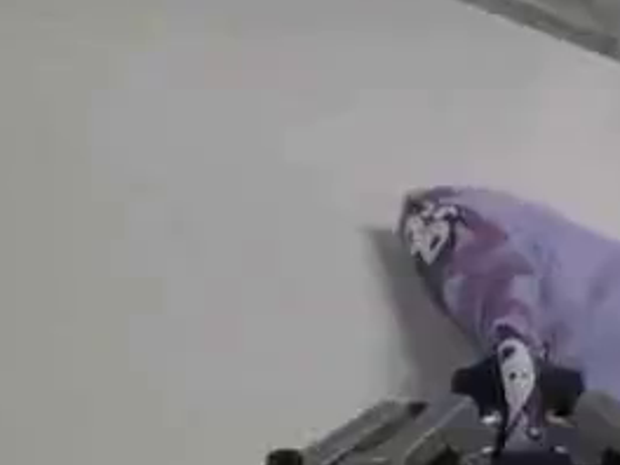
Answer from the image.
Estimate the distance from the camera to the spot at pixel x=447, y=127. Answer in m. 0.378
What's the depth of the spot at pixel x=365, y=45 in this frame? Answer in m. 0.441
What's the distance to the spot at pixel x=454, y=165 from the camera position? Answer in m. 0.344
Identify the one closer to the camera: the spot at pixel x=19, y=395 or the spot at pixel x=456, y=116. spot at pixel x=19, y=395
